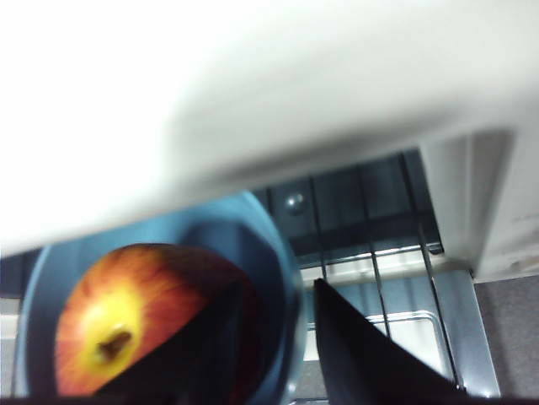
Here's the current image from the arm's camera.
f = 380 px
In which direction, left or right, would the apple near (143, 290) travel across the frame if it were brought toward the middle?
right

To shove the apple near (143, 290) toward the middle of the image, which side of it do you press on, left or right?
left

